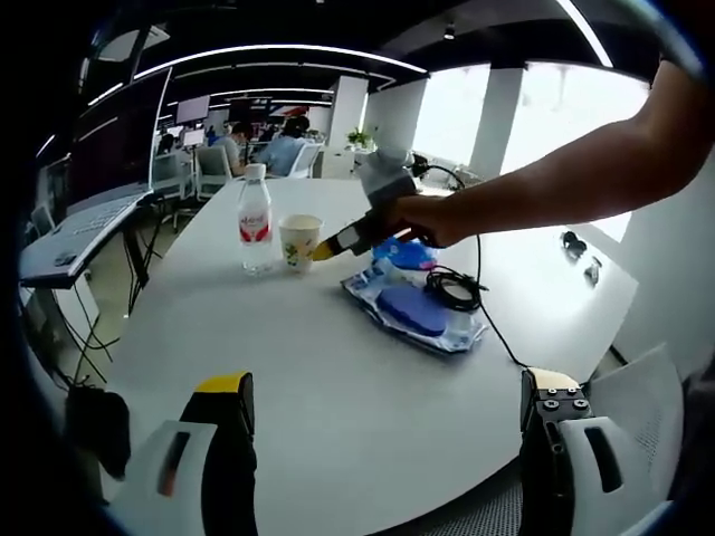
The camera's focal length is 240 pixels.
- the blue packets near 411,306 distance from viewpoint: 340 mm
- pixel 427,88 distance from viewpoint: 3557 mm
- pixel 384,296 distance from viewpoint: 350 mm
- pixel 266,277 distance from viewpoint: 358 mm
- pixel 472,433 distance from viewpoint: 193 mm
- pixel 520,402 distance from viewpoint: 227 mm
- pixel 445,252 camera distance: 550 mm
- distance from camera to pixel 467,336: 288 mm
